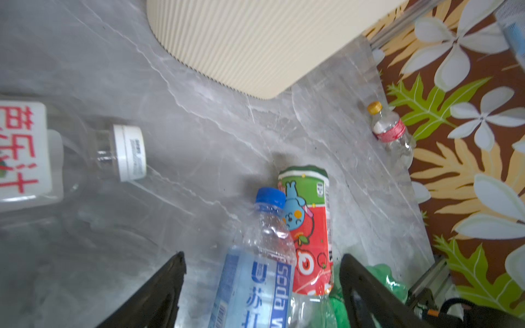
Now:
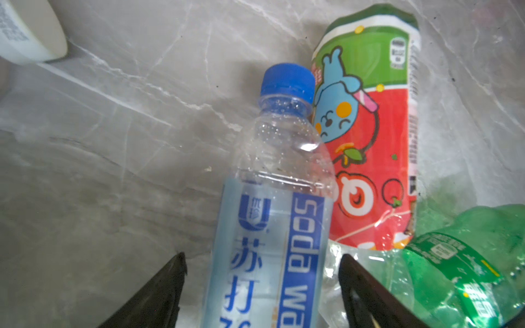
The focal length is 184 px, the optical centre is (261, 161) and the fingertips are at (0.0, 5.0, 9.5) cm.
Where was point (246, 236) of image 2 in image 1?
[255, 286]
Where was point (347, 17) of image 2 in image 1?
[298, 167]
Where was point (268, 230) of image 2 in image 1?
[265, 283]
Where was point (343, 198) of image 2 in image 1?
[299, 264]
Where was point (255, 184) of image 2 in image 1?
[260, 256]
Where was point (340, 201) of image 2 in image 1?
[297, 266]
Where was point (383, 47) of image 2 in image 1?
[314, 186]
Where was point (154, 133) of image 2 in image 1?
[183, 221]
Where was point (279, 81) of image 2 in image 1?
[267, 197]
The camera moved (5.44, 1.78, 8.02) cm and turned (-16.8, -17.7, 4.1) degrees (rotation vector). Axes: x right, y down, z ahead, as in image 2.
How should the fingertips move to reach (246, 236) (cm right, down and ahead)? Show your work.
In image 1: (255, 286)
Lens distortion: small
Corrected for the turn = (255, 286) rotated by (16.8, 17.7, -4.1) degrees = (317, 220)
Disparity in x = 317 - 246 = 71 px
Pixels from centre = 317 - 261 = 56 px
Depth = (focal length * move right - pixels from centre * move ahead) / disparity = (184 * 5.44 - 56 * 8.02) / 71 = (1000.96 - 449.12) / 71 = 551.84 / 71 = 7.8 cm
Right of the camera: about -0.6 cm
Down from the camera: about 3.0 cm
From the fingertips = (right, down, depth) - fingertips = (-0.6, 3.0, 7.8) - (0.0, 5.0, 9.5) = (-0.6, -2.0, -1.7) cm
Would closing now pinch that exact spot? no
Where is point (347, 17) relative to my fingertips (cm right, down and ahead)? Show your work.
In image 1: (298, 167)
Lens distortion: small, but non-square pixels can throw off triangulation
Estimated depth: about 10.4 cm
Right of the camera: about 4.9 cm
Down from the camera: about -7.7 cm
From the fingertips = (right, down, depth) - fingertips = (4.9, -7.7, 10.4) - (0.0, 5.0, 9.5) = (4.9, -12.7, 0.9) cm
Would closing now pinch that exact spot? no
